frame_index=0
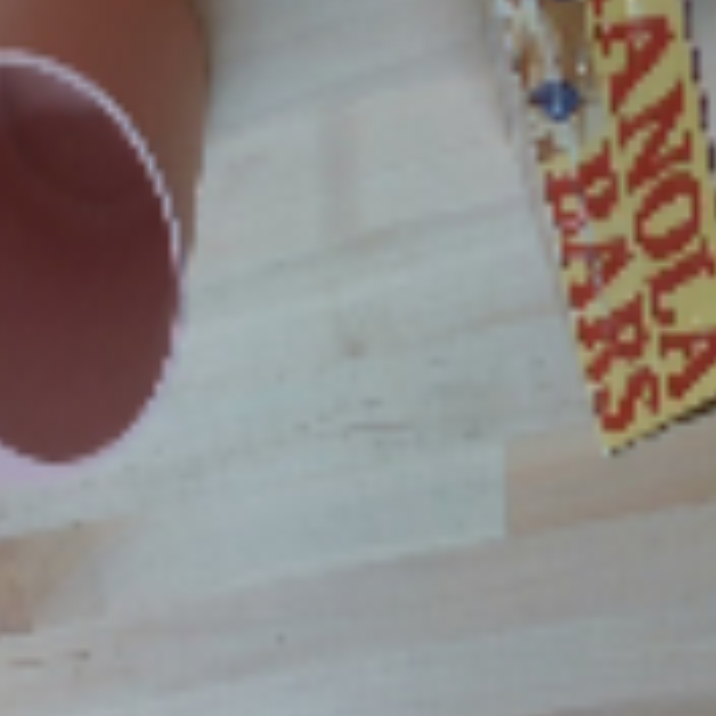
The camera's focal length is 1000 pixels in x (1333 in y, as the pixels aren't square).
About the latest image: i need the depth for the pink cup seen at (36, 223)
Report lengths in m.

approximately 0.325 meters

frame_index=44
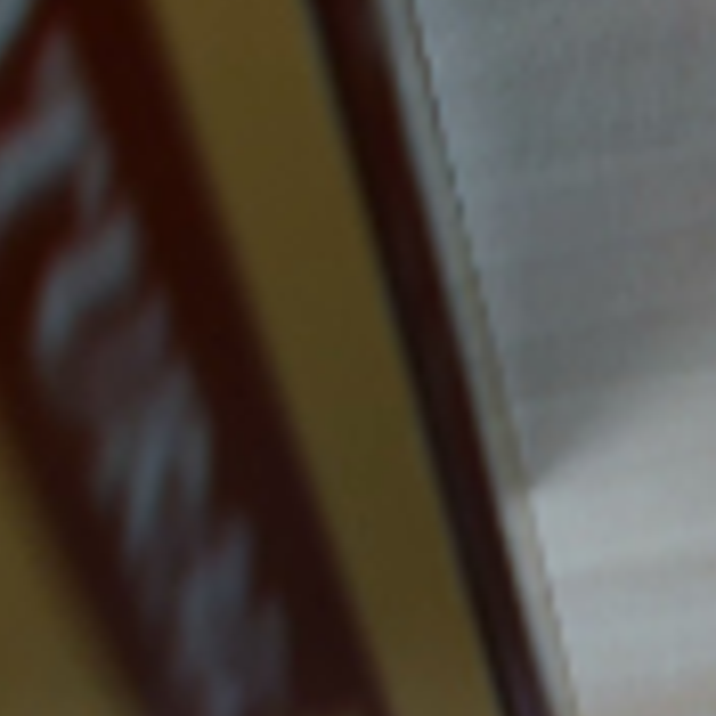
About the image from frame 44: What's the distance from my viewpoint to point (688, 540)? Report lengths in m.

approximately 0.203 meters

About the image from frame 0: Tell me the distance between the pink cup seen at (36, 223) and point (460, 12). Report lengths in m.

approximately 0.146 meters

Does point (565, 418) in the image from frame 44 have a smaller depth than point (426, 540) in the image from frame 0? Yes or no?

yes

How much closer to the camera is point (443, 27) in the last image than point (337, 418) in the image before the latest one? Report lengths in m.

0.224 meters

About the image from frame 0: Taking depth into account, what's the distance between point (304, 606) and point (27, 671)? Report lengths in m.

approximately 0.118 meters

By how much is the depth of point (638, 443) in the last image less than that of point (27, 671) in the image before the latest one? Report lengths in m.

0.223 meters

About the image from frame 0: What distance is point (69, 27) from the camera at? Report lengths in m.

approximately 0.242 meters

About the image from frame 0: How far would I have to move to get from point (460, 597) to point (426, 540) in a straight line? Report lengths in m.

approximately 0.025 meters

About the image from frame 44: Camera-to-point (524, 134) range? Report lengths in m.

approximately 0.162 meters

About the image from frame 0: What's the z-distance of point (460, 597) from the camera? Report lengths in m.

approximately 0.411 meters

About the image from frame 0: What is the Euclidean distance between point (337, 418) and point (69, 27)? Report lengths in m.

approximately 0.169 meters

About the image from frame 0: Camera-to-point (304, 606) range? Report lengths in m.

approximately 0.410 meters

